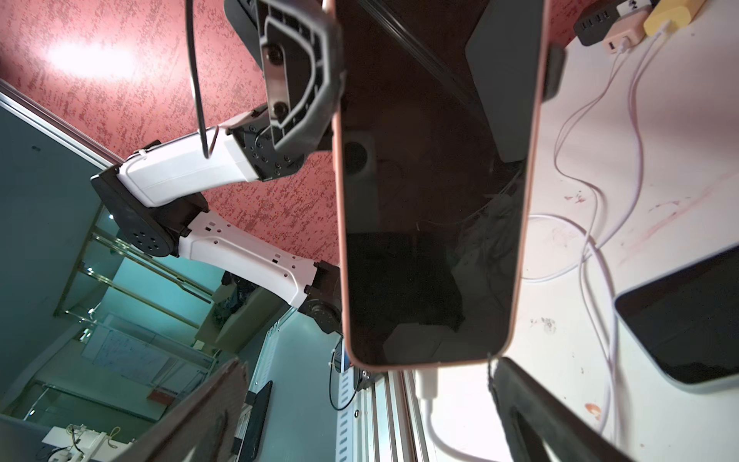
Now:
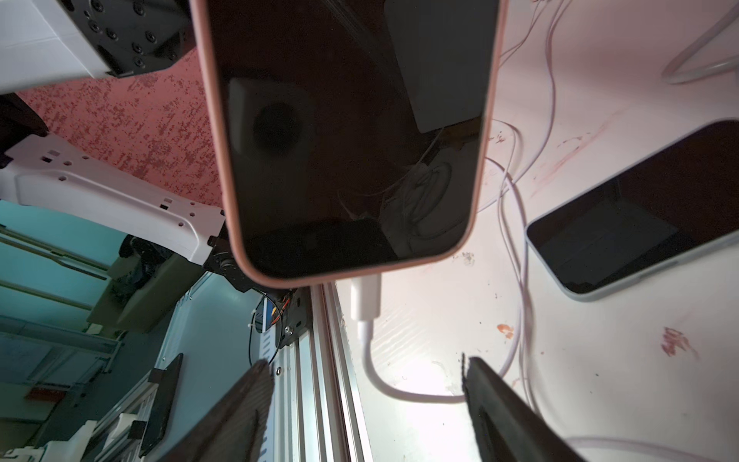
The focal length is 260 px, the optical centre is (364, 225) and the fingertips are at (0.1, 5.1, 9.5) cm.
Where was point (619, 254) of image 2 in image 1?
[733, 341]
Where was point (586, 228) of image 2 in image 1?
[686, 306]
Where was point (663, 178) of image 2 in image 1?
out of view
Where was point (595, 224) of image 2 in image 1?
[699, 303]
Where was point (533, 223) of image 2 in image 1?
[624, 294]
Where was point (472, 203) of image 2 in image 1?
[512, 308]
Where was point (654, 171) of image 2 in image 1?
out of view
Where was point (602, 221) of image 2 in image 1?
[707, 301]
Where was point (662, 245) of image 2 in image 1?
out of view
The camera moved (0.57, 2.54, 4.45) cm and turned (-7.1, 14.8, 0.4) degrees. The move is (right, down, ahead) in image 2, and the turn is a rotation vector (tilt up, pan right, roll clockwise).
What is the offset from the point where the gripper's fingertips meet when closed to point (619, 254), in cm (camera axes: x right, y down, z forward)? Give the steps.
Same point in image 1: (733, 341)
Lens distortion: small
Without the rotation = (733, 341) rotated by (7.1, -14.8, -0.4) degrees = (574, 280)
Shift in x = 574 - 619 = -45 px
Pixels from centre = 574 - 364 = 210 px
Depth = (focal length * move right - pixels from centre * move ahead) / shift = (260 * 0.57 - 210 * 4.45) / (-45) = (148.2 - 934.5) / (-45) = -786.3 / (-45) = 17.5 cm
Right of the camera ~ 17.2 cm
Down from the camera ~ 1.8 cm
Offset = (right, down, depth) - fingertips = (17.2, 1.8, 17.5) - (0.1, 5.1, 9.5) = (17.1, -3.3, 8.0) cm
Between the fingers? no
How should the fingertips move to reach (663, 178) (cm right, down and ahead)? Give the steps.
Same point in image 1: out of view, so can't triangulate
Depth ~ 18.8 cm
Right of the camera ~ 21.8 cm
Down from the camera ~ -3.2 cm
Offset = (right, down, depth) - fingertips = (21.8, -3.2, 18.8) - (0.1, 5.1, 9.5) = (21.7, -8.3, 9.3) cm
Between the fingers? no
